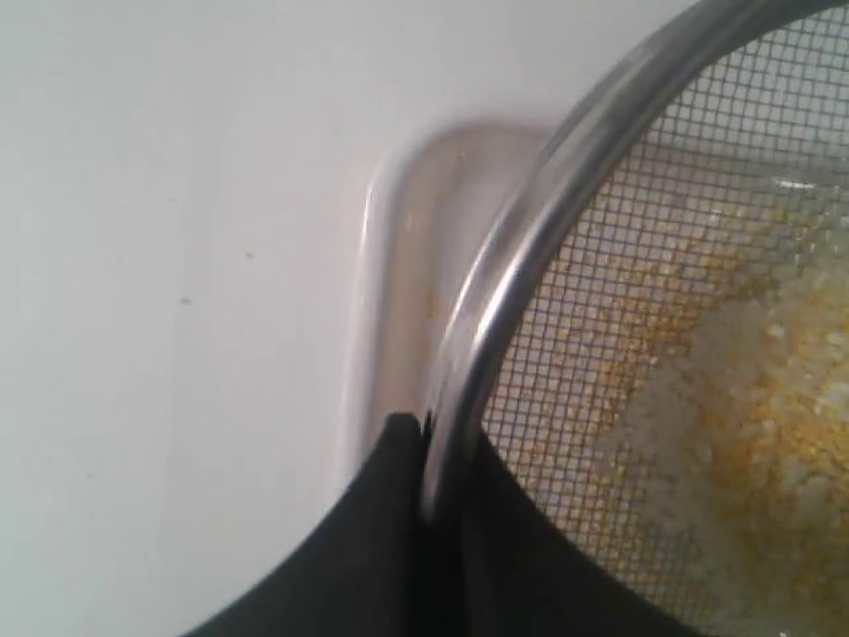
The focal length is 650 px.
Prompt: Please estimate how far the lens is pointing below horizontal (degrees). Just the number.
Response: 76

